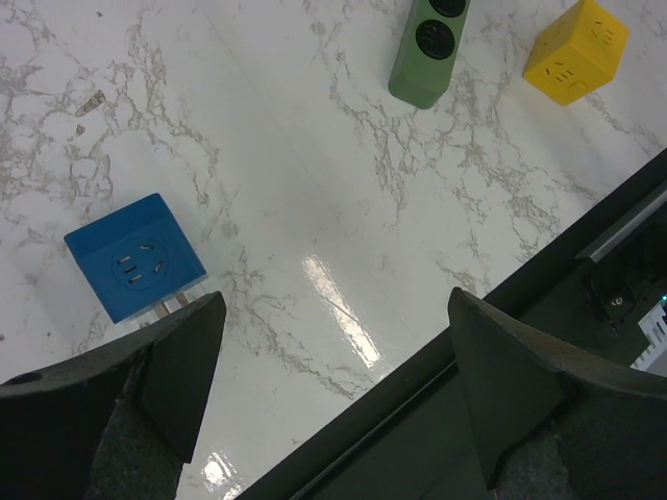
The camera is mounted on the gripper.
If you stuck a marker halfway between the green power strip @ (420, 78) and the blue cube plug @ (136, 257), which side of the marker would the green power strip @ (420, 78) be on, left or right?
Right
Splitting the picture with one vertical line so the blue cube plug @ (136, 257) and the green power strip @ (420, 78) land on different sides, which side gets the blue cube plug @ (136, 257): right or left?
Left
